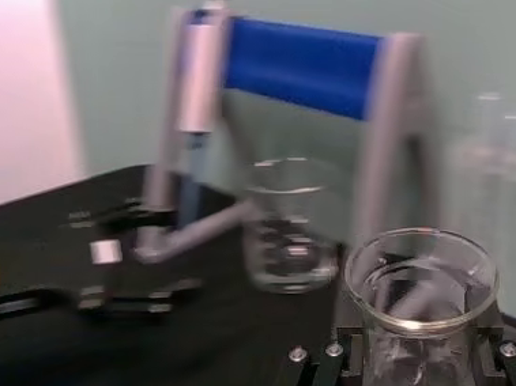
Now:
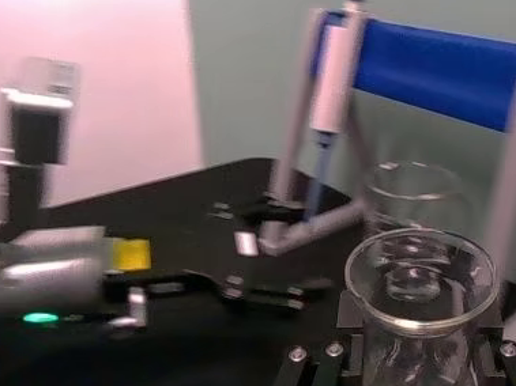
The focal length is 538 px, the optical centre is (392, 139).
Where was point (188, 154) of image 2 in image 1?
[65, 166]
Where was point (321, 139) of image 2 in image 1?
[193, 140]
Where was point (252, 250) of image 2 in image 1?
[112, 258]
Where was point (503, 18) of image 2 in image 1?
[367, 12]
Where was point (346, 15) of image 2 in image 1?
[210, 13]
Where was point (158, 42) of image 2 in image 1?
[20, 49]
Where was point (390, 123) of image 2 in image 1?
[269, 120]
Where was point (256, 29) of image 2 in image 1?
[128, 31]
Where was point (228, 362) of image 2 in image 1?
[100, 375]
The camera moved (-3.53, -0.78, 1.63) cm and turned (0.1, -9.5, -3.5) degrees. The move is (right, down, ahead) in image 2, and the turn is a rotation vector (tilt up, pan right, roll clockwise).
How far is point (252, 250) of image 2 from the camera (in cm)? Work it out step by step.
Same point in image 1: (112, 258)
Lens distortion: small
Without the rotation = (112, 258) rotated by (-0.1, 9.5, 3.5) degrees = (211, 237)
Disparity in x = 211 − 252 = -41 px
Pixels from centre = 211 − 392 = -181 px
Depth = (focal length × move right − pixels from centre × move ahead) ÷ disparity = (538 × (-3.53) − (-181) × 1.63) ÷ (-41) = (-1899.14 − (-295.03)) ÷ (-41) = -1604.11 ÷ (-41) = 39.1 cm
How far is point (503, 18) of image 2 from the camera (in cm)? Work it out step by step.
Same point in image 1: (367, 12)
Lens distortion: small
Without the rotation = (367, 12) rotated by (-0.1, 9.5, 3.5) degrees = (464, 14)
Disparity in x = 464 − 503 = -39 px
Pixels from centre = 464 − 392 = 72 px
Depth = (focal length × move right − pixels from centre × move ahead) ÷ disparity = (538 × (-3.53) − 72 × 1.63) ÷ (-39) = (-1899.14 − 117.36) ÷ (-39) = -2016.5 ÷ (-39) = 51.7 cm
